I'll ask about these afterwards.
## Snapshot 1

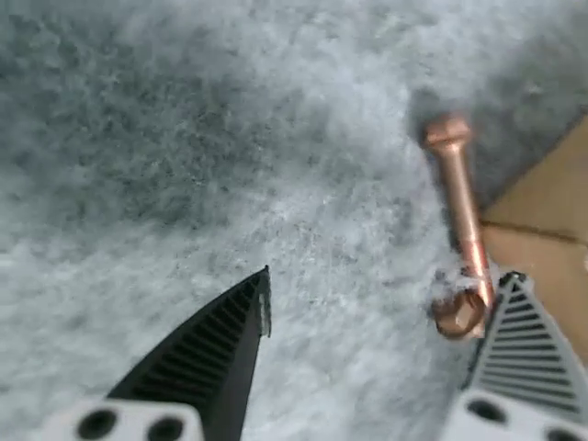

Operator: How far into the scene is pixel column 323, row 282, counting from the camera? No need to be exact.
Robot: Roughly 0.15 metres.
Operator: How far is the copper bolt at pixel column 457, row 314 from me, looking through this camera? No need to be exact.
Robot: Roughly 0.15 metres.
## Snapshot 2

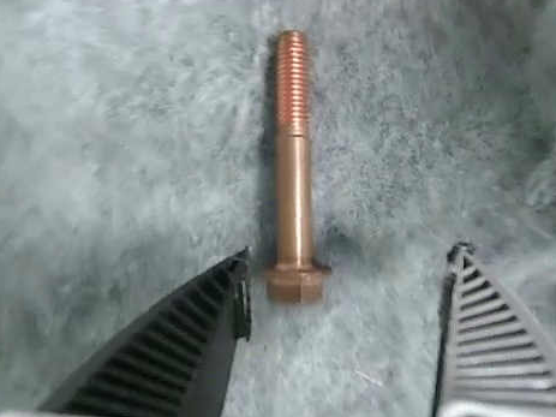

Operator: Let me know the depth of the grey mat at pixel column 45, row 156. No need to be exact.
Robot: Roughly 0.16 metres.
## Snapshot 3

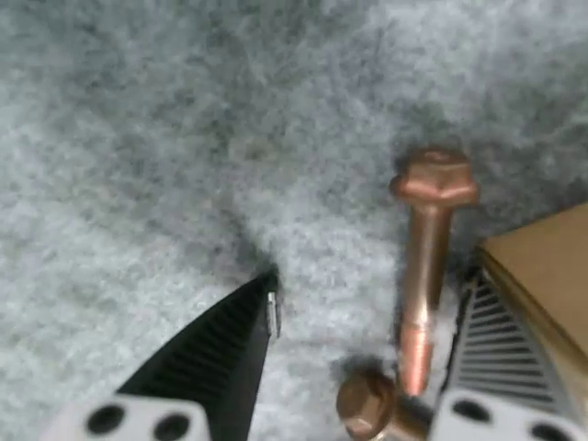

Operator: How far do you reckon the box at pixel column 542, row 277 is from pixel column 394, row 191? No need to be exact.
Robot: Roughly 0.04 metres.
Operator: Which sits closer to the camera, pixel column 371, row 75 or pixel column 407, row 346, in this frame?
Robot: Pixel column 371, row 75.
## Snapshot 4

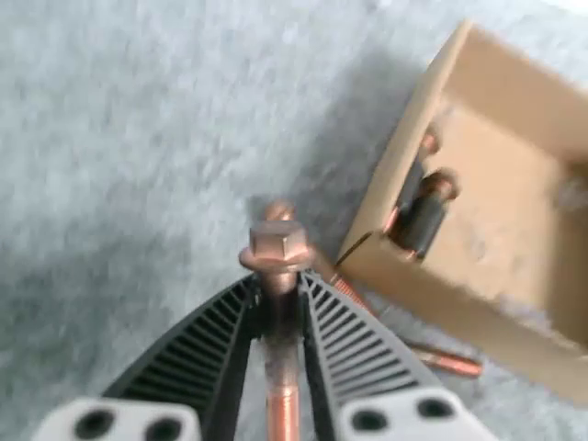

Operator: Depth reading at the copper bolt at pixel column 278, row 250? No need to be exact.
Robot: Roughly 0.11 metres.
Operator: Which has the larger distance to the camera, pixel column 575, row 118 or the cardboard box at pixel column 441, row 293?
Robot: Pixel column 575, row 118.
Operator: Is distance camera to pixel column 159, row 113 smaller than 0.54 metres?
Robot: Yes.
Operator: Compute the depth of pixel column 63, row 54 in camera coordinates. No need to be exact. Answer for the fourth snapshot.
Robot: Roughly 0.23 metres.
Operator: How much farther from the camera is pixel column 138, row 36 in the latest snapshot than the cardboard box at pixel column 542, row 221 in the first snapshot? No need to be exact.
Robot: 0.11 metres.
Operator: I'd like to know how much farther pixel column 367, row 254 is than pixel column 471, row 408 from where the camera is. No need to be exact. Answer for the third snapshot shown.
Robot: Roughly 0.03 metres.
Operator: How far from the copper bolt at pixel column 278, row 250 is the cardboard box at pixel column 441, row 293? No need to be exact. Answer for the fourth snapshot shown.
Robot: Roughly 0.11 metres.
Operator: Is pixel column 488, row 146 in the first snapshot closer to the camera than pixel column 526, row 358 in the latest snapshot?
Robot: Yes.
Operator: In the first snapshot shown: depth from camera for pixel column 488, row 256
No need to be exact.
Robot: Roughly 0.16 metres.
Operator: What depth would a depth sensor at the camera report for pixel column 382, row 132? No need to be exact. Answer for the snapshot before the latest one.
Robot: Roughly 0.10 metres.
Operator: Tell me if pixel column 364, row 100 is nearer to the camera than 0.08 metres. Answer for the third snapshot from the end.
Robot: No.
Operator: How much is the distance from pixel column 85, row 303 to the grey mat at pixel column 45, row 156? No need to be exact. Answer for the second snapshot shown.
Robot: Roughly 0.05 metres.
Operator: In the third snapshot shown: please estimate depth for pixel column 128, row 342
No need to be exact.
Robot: Roughly 0.11 metres.
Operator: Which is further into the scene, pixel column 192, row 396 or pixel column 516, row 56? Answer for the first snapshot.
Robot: Pixel column 516, row 56.
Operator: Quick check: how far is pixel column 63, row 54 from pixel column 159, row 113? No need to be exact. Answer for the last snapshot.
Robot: Roughly 0.06 metres.
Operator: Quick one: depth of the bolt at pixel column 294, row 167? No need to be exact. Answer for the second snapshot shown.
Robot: Roughly 0.14 metres.
